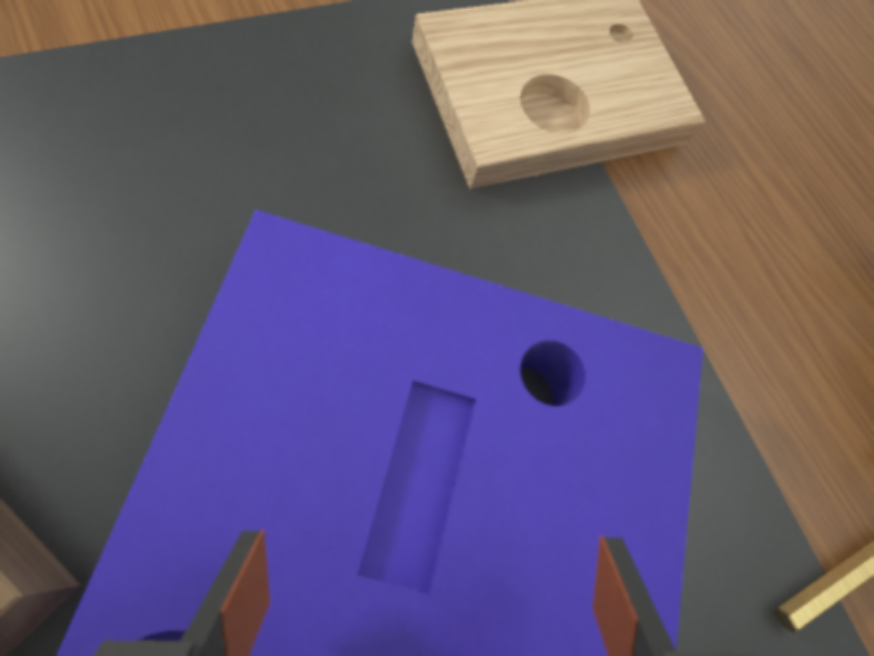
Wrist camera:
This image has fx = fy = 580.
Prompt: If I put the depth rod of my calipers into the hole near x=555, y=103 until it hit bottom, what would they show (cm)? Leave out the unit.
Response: 1.0

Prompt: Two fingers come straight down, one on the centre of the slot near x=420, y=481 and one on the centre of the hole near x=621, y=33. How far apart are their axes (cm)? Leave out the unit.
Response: 19.8

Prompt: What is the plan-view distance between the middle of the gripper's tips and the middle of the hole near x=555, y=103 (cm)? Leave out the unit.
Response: 16.9

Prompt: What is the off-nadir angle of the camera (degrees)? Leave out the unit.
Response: 22

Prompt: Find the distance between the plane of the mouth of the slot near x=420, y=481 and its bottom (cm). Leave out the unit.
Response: 0.4

